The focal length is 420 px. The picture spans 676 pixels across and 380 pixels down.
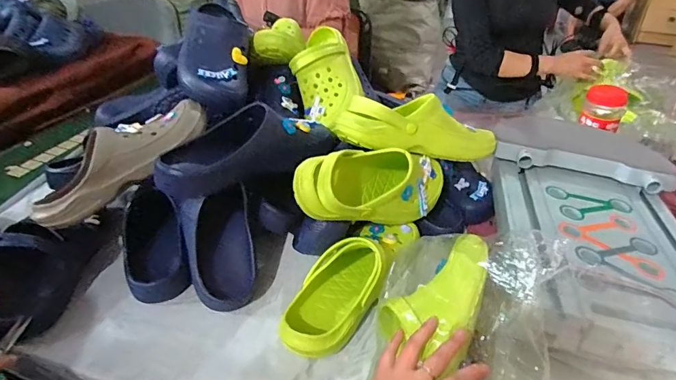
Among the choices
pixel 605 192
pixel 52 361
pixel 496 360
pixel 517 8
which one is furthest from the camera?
pixel 517 8

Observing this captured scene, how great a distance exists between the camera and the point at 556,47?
4.711ft

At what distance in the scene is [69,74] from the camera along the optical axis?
1.20 metres

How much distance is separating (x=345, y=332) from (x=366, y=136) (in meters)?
0.29

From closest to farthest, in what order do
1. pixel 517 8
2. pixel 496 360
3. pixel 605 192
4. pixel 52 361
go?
1. pixel 496 360
2. pixel 52 361
3. pixel 605 192
4. pixel 517 8

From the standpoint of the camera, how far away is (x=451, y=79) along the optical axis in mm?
1449

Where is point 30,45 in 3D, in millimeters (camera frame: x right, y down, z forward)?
(-750, -355, 1089)

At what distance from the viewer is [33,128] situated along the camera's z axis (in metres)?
1.08

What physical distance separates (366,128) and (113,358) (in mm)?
473

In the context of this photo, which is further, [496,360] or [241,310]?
[241,310]

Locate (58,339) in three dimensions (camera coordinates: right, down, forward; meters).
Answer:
(-0.383, 0.206, 0.612)

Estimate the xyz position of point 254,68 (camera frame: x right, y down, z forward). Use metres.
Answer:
(-0.164, -0.243, 0.852)

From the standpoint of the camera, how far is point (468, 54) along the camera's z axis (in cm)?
136.0

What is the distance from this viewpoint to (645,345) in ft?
1.55

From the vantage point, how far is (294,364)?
1.844 feet

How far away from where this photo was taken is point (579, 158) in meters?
0.76

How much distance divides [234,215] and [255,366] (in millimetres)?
219

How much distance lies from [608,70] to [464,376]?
4.293ft

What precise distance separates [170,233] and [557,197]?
65.0 cm

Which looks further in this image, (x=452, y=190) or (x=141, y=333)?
(x=452, y=190)

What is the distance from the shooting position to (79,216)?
64.6cm

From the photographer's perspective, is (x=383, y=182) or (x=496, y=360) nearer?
(x=496, y=360)

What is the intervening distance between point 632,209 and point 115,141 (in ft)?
2.80
